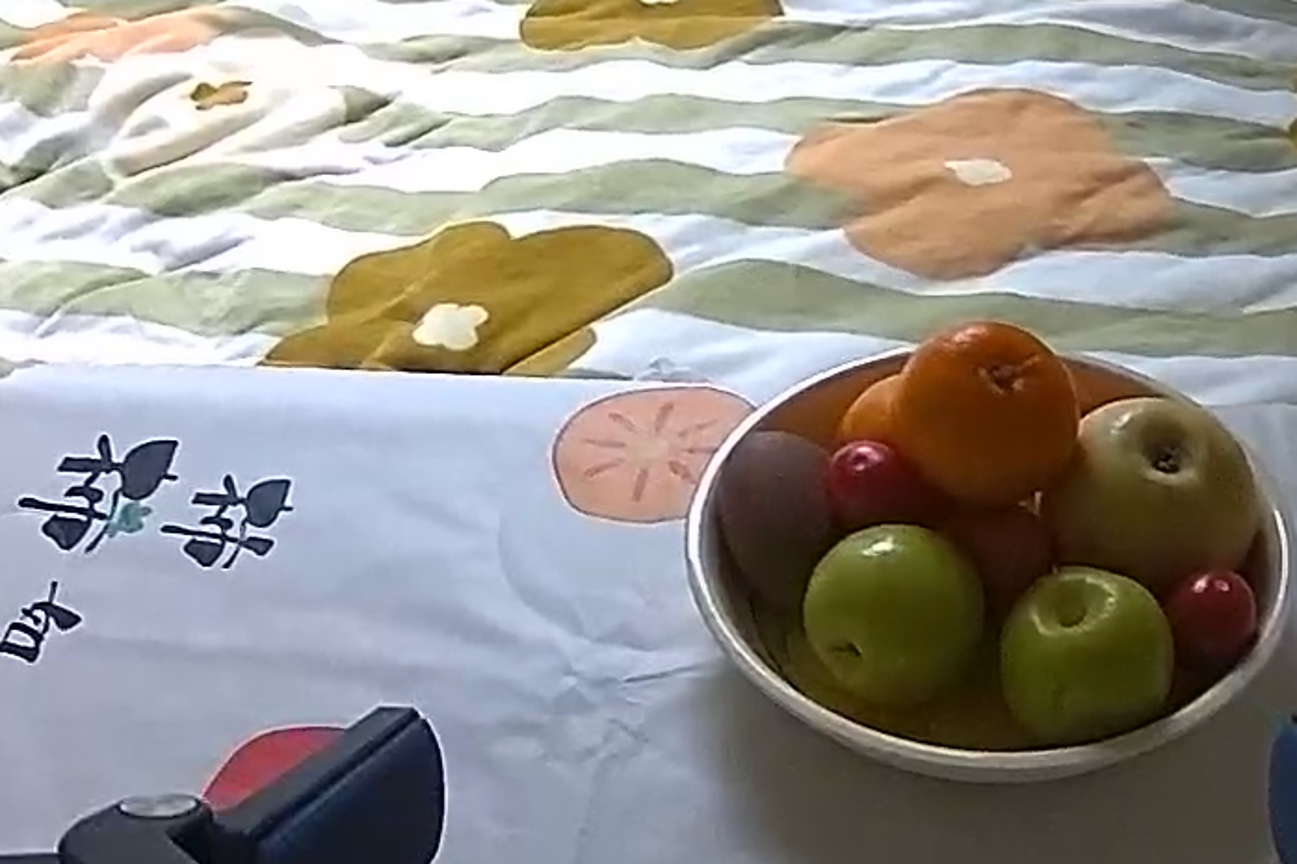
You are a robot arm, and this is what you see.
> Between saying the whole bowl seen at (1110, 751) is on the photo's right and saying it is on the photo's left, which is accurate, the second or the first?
the first
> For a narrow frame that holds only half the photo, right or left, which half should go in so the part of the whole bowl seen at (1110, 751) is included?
right
